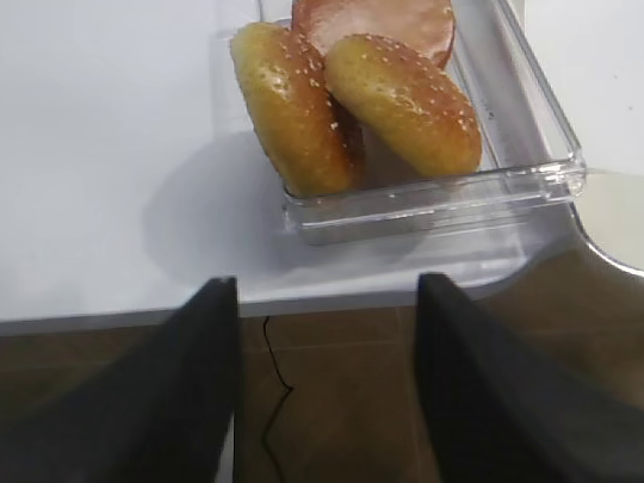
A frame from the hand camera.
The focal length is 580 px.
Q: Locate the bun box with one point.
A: (x=414, y=173)
